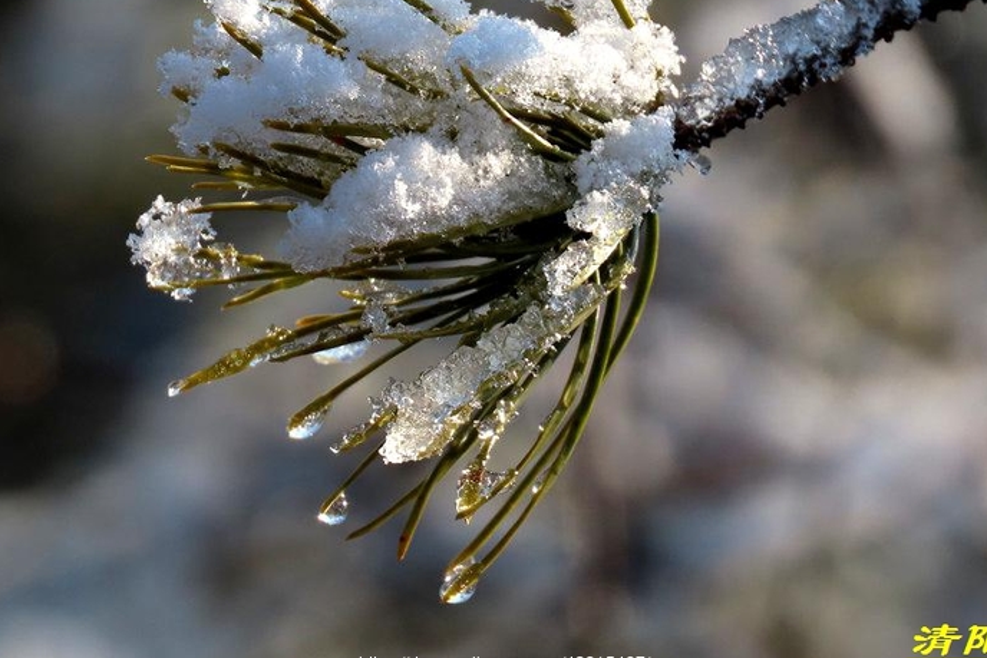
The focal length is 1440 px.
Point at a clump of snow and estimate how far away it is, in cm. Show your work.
Pixel: (429, 128)
Edges: (175, 132), (670, 124)
Apparent size = √((670 − 175)² + (132 − 124)²) = 495 px
Actual size ≈ 5.8 cm
Depth = focal length × actual size / apparent size = 1440 × 5.8 / 495 = 16.9 cm
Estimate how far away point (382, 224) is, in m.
0.162
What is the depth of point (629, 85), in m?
0.174
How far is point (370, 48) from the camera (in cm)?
16.5
